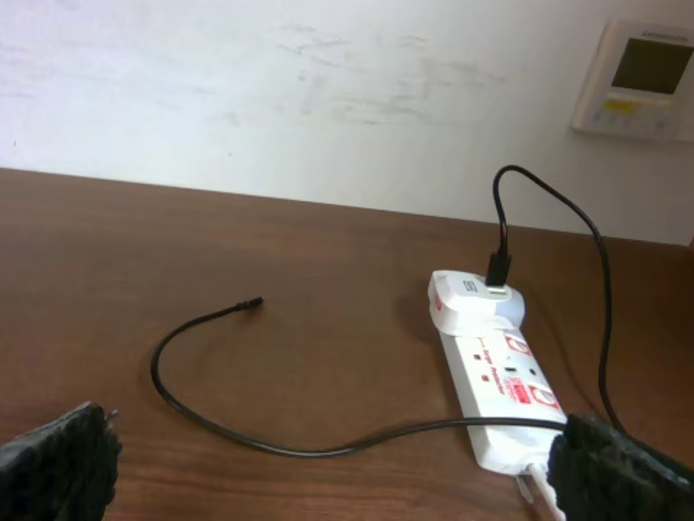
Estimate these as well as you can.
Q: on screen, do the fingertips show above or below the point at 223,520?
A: Above.
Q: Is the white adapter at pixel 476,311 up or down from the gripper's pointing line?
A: Down.
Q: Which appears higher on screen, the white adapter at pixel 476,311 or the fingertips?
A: The white adapter at pixel 476,311.
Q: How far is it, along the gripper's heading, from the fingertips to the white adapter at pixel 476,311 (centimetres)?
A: 23.9 centimetres.
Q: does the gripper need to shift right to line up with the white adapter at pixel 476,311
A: Yes.
